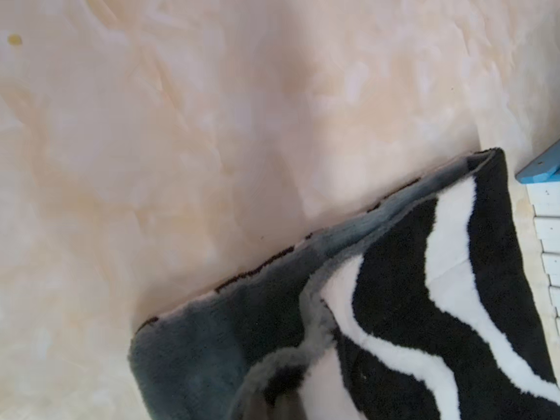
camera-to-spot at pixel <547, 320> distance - 29.9cm
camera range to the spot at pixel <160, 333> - 13.4cm
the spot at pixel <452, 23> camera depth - 24.0cm
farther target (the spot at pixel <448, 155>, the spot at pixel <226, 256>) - the spot at pixel <448, 155>
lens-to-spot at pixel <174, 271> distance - 14.7cm
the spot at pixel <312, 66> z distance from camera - 18.4cm
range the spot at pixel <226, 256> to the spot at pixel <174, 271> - 2.5cm
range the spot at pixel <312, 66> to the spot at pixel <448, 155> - 12.0cm
